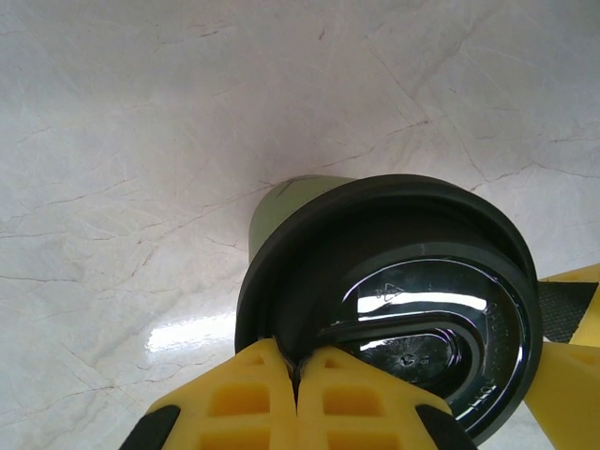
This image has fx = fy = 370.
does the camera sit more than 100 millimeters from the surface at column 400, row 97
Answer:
yes
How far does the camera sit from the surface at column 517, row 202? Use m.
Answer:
~0.238 meters
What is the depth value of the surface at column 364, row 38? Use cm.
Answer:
~19.3 centimeters
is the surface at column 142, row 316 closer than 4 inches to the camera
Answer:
no
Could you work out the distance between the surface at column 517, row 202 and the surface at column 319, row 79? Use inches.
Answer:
~6.0 inches
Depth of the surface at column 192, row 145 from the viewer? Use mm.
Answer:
~188 millimeters
